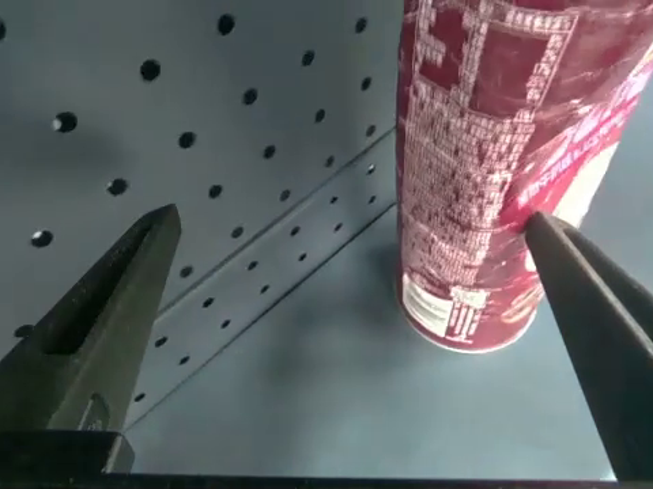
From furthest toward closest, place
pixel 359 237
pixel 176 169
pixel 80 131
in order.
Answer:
pixel 359 237 > pixel 176 169 > pixel 80 131

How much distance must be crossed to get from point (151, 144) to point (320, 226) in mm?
104

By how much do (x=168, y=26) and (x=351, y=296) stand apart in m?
0.154

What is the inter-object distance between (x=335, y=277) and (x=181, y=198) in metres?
0.109

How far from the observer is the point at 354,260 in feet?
0.798

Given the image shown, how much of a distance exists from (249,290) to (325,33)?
11.5 cm

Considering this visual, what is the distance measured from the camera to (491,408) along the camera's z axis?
19.6 cm

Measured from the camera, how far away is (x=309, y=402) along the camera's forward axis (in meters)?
0.204

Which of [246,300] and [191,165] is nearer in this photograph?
[191,165]

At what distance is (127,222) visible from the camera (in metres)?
0.138

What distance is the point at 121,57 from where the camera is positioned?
0.109 metres

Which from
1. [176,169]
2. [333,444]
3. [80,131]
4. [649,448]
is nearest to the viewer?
[649,448]

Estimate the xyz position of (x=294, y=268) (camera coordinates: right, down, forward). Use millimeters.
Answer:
(-16, 12, 225)

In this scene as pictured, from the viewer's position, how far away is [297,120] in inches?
6.49

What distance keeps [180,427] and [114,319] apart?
0.136 metres

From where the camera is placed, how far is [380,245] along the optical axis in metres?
0.247

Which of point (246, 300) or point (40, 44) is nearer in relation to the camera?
point (40, 44)

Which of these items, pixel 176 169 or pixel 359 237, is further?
pixel 359 237

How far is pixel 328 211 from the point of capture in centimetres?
21.7

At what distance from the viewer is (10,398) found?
0.231 feet

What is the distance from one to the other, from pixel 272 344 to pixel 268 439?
4.4 centimetres

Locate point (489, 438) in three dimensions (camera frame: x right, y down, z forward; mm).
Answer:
(70, 83, 189)

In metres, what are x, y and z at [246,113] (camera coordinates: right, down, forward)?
(-0.026, -0.043, 0.146)
